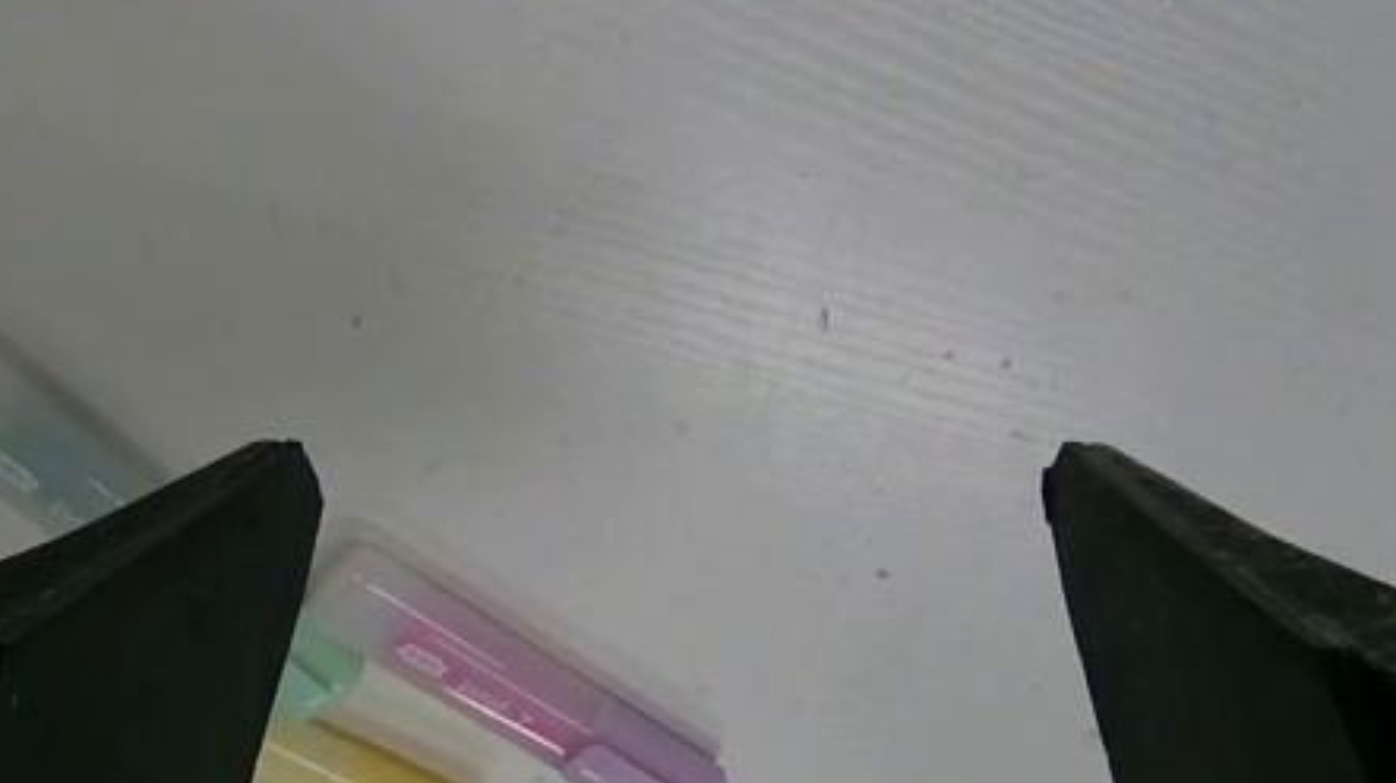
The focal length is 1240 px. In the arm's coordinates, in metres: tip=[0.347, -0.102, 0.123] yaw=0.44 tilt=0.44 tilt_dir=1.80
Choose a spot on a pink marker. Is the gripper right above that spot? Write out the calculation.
Pink marker: pixel (415, 629)
Where the gripper would land: (645, 175)
Offset right in the image ≈ -0.055 m
Offset up in the image ≈ -0.103 m
Image right, in the arm's axes = (cos(yaw), sin(yaw)) = (cos(0.44), sin(0.44)) = (0.905, 0.426)
Image up, in the arm's axes = (-sin(yaw), cos(yaw)) = (-0.426, 0.905)
Move = offset right · image right + offset up · image up = -0.055 · (0.905, 0.426) + (-0.103) · (-0.426, 0.905) = (-0.006, -0.117) m
Target = tip + move = (0.347, -0.102) + (-0.006, -0.117) = (0.341, -0.219) m
Distance to move = √((-0.006)² + (-0.117)²) = 0.117 m
Lined up (within 0.02 m)? 0.117 ≥ 0.02, so no
